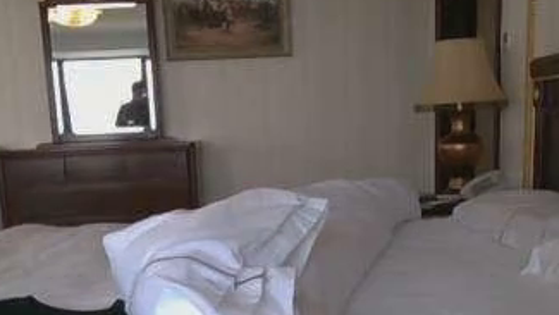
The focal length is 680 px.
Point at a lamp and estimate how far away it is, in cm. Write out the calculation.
Location: (460, 78)
Edge pixels: (443, 164), (479, 40)
Size in the image = sqrt((479 - 443)**2 + (164 - 40)**2) = 129 px
True size ~ 57.6 cm
Depth = focal length * true size / size in the image = 680 * 57.6 / 129 = 303.6 cm
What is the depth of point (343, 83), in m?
4.340
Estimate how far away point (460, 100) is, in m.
3.011
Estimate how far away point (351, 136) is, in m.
4.407
